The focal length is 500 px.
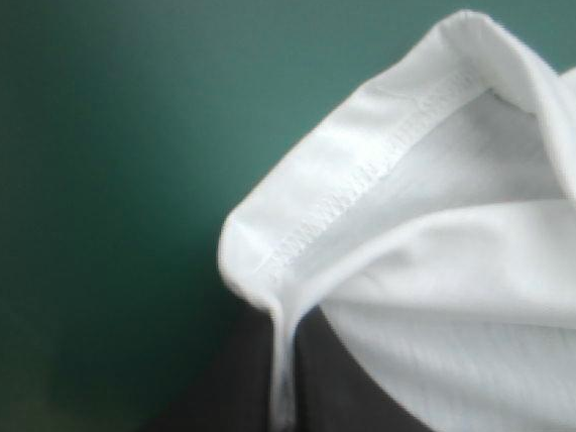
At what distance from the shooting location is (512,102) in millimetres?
133

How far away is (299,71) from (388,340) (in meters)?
0.074

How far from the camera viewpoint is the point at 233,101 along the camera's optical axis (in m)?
0.131

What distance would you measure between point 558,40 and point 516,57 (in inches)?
0.82

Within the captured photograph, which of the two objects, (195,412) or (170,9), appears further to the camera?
(170,9)

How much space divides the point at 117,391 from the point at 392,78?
10.6 cm

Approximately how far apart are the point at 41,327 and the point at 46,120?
5.2 cm

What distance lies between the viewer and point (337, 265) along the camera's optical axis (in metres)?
0.122

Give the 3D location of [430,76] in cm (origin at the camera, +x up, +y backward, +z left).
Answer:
(3.7, -13.2, -3.8)

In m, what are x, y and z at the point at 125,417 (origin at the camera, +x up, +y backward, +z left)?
(-0.049, -0.125, 0.040)

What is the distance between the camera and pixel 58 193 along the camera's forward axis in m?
0.127

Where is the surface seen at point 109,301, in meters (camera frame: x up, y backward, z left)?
(-0.021, -0.126, 0.045)

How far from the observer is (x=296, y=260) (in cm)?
12.7

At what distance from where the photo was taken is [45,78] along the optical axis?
128 mm

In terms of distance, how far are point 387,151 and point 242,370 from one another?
73 millimetres

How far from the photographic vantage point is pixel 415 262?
12.5cm

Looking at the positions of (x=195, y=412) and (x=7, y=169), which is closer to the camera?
(x=195, y=412)

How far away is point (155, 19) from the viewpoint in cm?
13.2

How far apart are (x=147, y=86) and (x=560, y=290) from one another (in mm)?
117

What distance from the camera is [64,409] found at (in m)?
0.124
